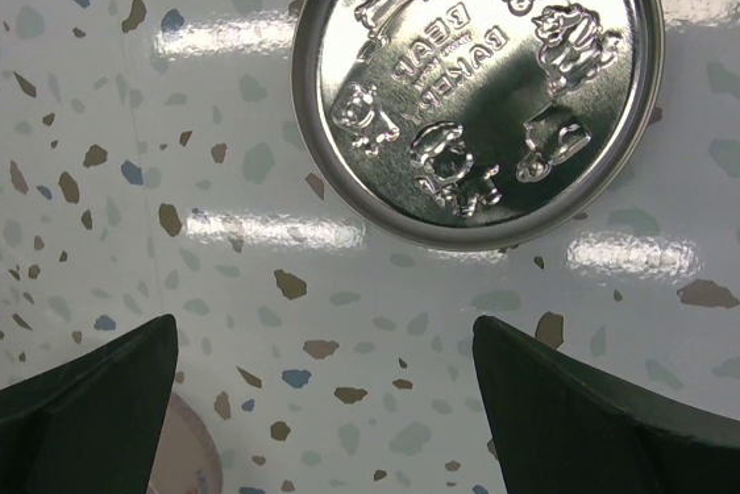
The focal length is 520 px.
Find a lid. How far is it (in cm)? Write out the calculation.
Position in the image: (474, 81)
Edges: (294, 96), (655, 96)
Size in pixels = 655 − 294 = 361 px
Physical size ≈ 14.0 cm
Depth = focal length × physical size ÷ size in pixels = 520 × 14.0 ÷ 361 = 20.2 cm
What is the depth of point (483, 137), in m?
0.21
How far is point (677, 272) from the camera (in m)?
0.21
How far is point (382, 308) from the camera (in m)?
0.26
